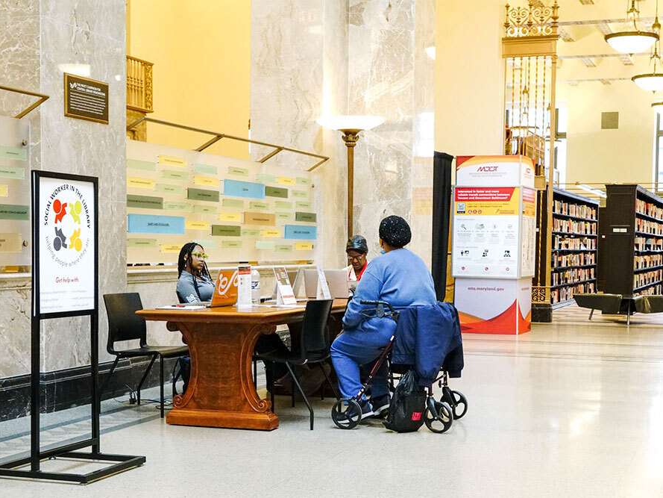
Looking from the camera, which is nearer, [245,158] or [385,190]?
[385,190]

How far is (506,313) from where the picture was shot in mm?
11328

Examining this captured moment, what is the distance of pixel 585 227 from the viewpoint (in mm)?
18178

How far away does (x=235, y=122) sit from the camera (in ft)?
43.2

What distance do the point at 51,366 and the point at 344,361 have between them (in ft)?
6.33

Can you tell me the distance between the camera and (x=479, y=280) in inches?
447

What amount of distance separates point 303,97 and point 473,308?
3905 millimetres

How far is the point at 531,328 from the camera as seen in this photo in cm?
1229

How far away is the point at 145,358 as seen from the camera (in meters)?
6.67

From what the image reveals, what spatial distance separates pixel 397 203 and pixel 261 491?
246 inches

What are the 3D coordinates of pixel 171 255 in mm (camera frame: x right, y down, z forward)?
(-1328, 56, 7179)

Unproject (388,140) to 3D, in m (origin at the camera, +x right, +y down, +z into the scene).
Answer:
(0.64, -1.22, 9.81)

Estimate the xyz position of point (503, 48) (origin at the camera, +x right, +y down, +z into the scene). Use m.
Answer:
(2.64, -3.08, 13.42)

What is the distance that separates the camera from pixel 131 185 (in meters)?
6.66

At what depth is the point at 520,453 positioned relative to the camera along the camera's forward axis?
4710 mm

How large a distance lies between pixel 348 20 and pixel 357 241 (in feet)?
12.6

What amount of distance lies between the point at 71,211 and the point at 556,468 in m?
2.73

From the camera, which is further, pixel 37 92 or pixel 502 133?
pixel 502 133

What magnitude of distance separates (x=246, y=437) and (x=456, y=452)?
1216 millimetres

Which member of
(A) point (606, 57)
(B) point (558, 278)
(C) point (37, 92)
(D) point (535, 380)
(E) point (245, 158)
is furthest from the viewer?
(A) point (606, 57)

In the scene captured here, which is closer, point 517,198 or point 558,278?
point 517,198

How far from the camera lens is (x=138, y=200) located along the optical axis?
6735mm

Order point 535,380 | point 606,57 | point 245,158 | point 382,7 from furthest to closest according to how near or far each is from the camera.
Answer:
point 606,57, point 245,158, point 382,7, point 535,380
